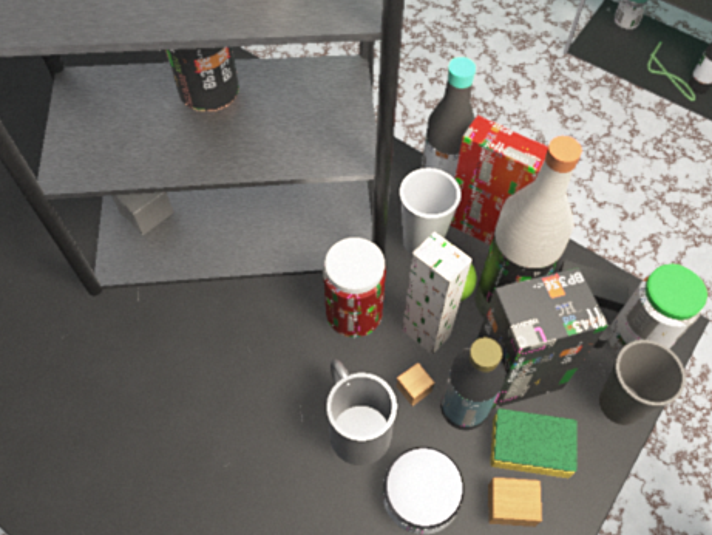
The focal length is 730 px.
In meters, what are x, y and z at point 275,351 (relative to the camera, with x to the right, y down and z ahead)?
(-0.095, 0.100, 0.874)

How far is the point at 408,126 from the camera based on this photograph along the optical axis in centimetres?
191.3

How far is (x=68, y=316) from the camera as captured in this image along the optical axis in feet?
2.939

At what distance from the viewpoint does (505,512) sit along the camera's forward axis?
0.750 m

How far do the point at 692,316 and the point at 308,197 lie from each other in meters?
0.496

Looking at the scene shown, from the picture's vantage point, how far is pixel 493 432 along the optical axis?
0.814m

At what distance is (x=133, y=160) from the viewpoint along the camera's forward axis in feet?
2.503

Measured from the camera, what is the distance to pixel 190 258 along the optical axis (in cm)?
92.7

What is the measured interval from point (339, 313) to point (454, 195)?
0.198 m

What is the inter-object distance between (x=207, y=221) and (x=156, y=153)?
0.645 ft

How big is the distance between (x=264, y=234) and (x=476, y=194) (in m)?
0.276

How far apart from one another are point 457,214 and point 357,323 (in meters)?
0.206

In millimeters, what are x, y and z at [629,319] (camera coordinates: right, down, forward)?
(310, 59, 812)

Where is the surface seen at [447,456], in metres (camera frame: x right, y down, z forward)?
(0.097, 0.202, 0.778)

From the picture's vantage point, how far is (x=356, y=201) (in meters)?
0.972

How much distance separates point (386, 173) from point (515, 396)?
0.294m

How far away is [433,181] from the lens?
0.884 metres

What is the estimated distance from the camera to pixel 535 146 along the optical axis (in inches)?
31.61
